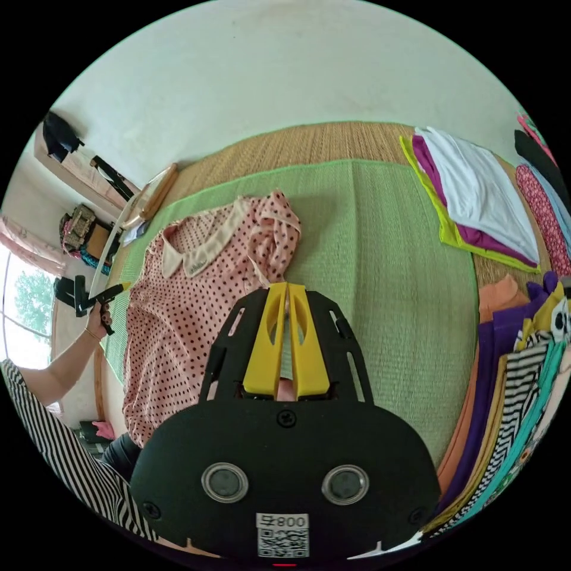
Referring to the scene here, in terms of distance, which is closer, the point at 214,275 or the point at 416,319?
the point at 416,319

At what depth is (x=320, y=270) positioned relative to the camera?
10.47 inches

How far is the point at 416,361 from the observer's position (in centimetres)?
18.0

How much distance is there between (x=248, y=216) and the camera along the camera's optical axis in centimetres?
34.1

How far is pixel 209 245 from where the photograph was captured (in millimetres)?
365

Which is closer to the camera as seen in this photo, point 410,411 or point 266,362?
point 266,362

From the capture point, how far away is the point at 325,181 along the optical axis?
1.031 ft

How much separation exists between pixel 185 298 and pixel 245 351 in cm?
35.8

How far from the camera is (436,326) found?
0.18m

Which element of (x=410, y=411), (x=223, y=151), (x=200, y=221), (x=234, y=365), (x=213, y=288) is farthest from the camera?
(x=223, y=151)

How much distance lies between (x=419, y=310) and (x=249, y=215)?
364 mm

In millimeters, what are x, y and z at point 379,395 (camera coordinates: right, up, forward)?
(128, -147, 185)

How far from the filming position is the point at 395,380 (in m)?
0.18

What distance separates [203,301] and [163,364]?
198 millimetres

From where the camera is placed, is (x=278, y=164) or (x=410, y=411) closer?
(x=410, y=411)

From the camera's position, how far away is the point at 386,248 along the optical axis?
238 millimetres

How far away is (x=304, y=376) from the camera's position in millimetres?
63

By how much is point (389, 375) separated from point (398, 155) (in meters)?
0.48

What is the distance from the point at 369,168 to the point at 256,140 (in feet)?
1.48

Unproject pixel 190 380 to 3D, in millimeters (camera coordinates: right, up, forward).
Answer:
(-196, -184, 275)

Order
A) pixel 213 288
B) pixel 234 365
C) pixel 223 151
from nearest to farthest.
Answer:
pixel 234 365 < pixel 213 288 < pixel 223 151

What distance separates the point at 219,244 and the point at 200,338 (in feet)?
0.70

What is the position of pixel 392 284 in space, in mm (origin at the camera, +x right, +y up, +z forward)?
(158, 7, 221)
